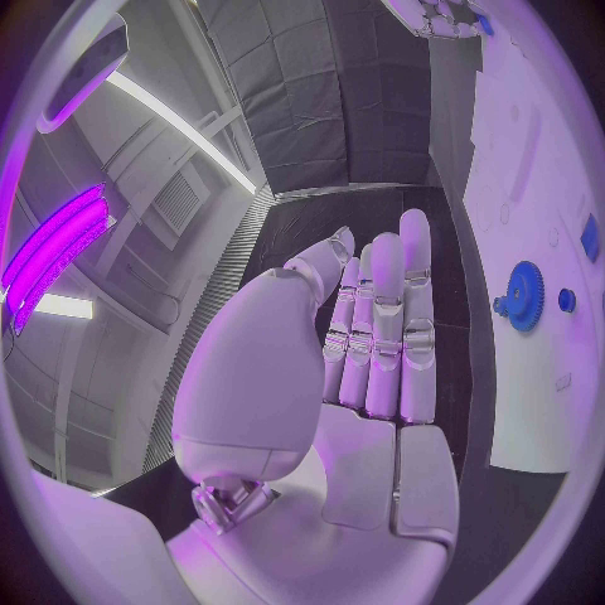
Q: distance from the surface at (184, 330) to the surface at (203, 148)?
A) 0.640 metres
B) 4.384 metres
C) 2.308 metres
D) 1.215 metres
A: D) 1.215 metres
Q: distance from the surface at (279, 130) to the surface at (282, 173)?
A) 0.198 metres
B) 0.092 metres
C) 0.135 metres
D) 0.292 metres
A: D) 0.292 metres
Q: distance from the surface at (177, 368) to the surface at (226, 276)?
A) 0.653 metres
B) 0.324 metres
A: A) 0.653 metres
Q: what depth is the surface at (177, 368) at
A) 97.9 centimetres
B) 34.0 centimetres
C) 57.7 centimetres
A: A) 97.9 centimetres
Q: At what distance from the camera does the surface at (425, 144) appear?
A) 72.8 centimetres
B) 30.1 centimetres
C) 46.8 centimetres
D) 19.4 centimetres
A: A) 72.8 centimetres
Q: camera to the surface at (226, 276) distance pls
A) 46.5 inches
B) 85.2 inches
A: A) 46.5 inches
